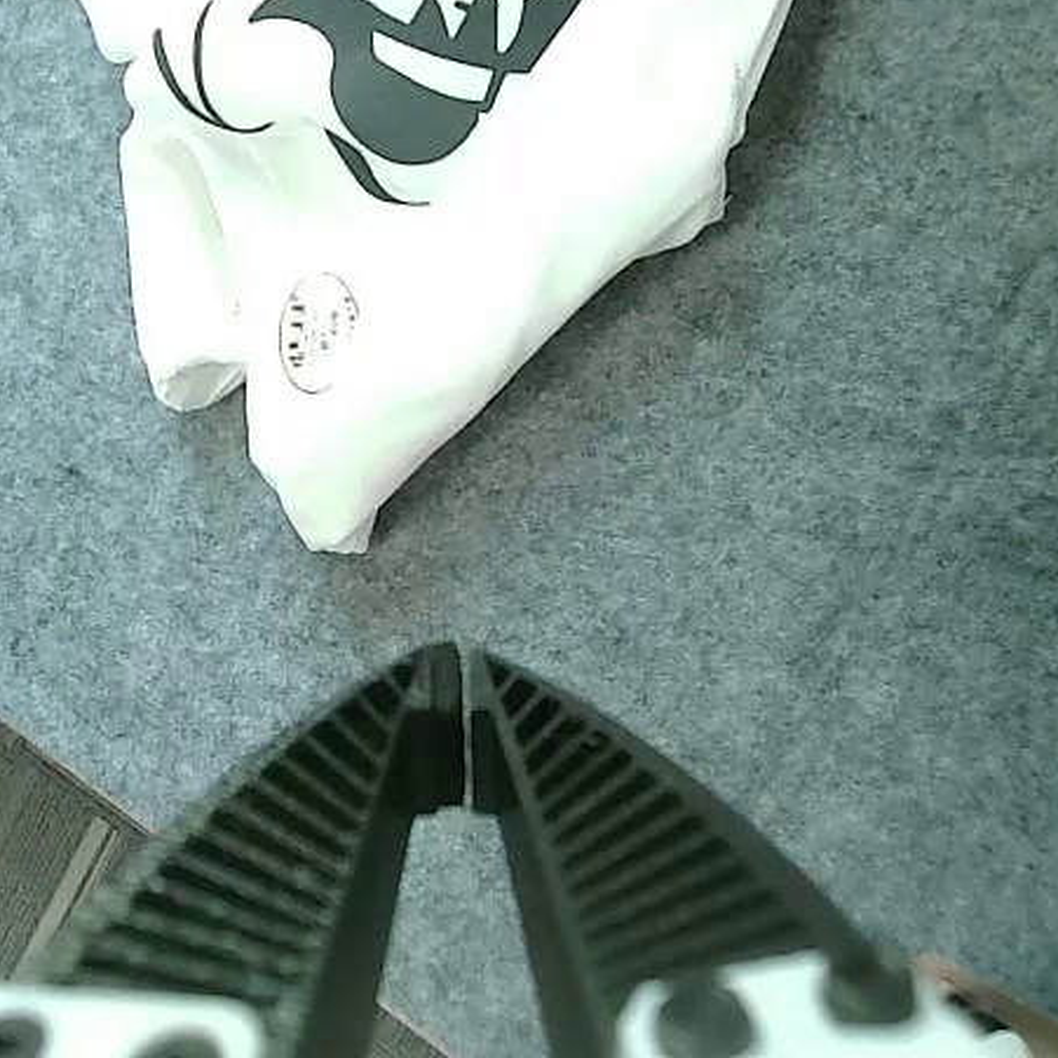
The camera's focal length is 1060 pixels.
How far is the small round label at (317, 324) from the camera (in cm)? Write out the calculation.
Actual size ≈ 2.5 cm
Opposite edges: (296, 388), (334, 275)
Apparent size = √((334 − 296)² + (388 − 275)²) = 119 px
Distance = focal length × actual size / apparent size = 1060 × 2.5 / 119 = 22.3 cm
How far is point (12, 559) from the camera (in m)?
0.265
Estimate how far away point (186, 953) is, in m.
0.081
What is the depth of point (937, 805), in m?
0.215
